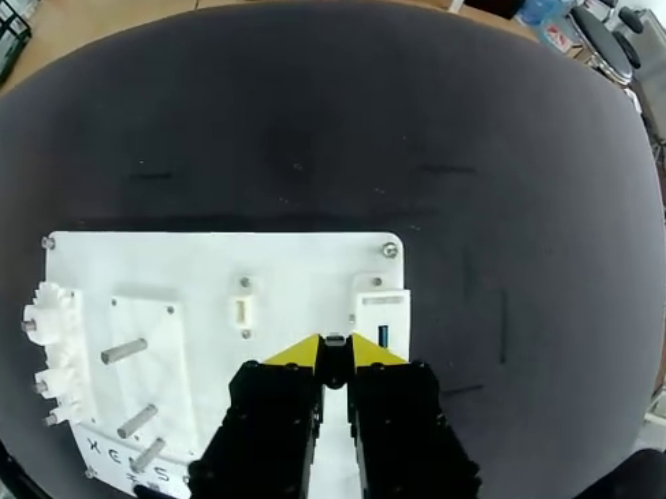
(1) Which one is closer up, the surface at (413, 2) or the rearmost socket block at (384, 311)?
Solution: rearmost socket block at (384, 311)
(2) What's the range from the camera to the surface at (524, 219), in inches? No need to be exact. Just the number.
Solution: 7
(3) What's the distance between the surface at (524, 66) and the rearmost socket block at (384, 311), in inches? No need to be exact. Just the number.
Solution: 11
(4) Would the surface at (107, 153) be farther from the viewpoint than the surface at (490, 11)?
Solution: no
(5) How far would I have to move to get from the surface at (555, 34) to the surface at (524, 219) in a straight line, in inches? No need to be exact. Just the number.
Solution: 62
